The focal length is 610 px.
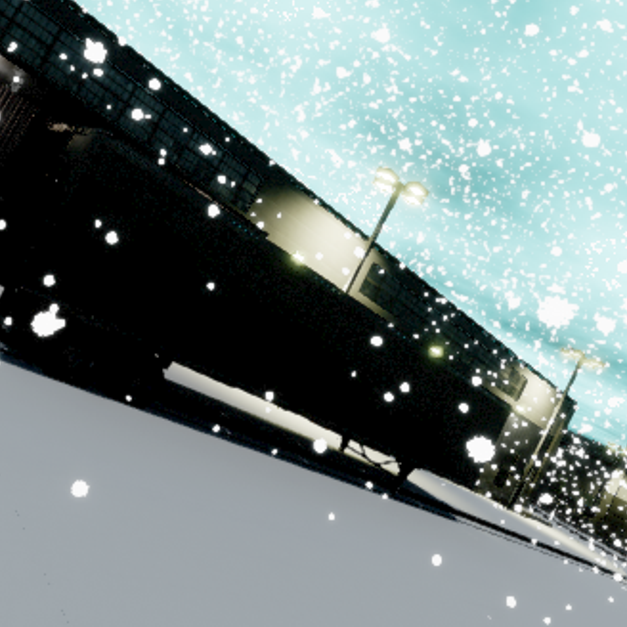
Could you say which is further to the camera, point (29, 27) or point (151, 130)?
point (151, 130)

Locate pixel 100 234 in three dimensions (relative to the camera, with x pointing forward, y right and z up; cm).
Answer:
(952, -345, 129)

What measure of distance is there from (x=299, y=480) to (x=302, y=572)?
5223 millimetres

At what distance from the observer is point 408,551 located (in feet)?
37.8

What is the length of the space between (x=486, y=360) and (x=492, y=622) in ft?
85.5

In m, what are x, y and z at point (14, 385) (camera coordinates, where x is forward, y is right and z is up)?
(8.15, -4.14, -0.97)

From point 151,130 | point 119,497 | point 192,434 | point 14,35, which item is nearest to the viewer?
point 119,497

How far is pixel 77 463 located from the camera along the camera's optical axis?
21.7 ft

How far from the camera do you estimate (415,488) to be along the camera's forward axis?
1983cm

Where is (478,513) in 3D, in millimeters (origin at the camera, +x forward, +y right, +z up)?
(22872, 5797, -7084)

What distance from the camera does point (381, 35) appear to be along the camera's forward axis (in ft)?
16.7

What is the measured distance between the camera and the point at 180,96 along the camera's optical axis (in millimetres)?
19487

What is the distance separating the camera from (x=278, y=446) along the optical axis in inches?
573

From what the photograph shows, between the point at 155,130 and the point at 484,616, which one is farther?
the point at 155,130

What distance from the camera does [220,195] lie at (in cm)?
2150

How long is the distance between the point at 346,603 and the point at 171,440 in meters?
4.11

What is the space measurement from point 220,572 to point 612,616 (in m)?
15.5

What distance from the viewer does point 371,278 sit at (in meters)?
27.6

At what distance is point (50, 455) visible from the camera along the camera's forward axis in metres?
6.40

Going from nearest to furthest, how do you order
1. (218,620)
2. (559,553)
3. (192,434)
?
(218,620) < (192,434) < (559,553)

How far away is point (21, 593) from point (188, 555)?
223 cm

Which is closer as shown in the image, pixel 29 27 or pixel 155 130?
pixel 29 27

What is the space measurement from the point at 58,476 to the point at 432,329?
26.7m
